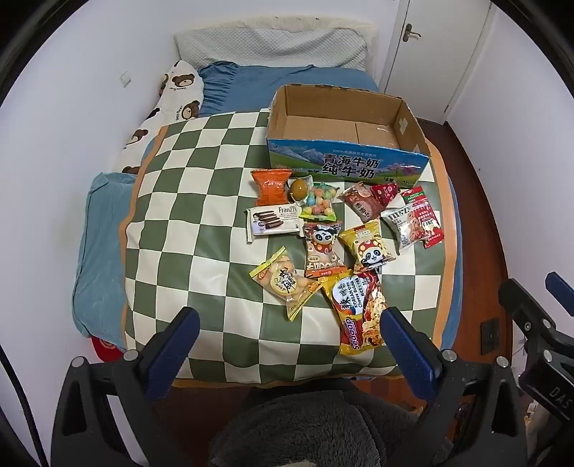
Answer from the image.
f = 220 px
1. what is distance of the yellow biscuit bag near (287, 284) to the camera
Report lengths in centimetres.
40.3 cm from the camera.
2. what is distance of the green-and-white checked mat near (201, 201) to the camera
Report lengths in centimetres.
46.8 cm from the camera.
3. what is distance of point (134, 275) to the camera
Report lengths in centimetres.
43.3 cm from the camera.
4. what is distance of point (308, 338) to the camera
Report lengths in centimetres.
39.7 cm from the camera.
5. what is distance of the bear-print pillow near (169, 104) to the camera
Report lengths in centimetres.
98.7 cm from the camera.
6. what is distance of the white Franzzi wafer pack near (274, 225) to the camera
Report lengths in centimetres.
43.8 cm from the camera.
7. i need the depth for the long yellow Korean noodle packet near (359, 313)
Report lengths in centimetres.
37.8 cm.
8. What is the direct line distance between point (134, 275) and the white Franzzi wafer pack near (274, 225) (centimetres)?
They're about 35.4 cm apart.
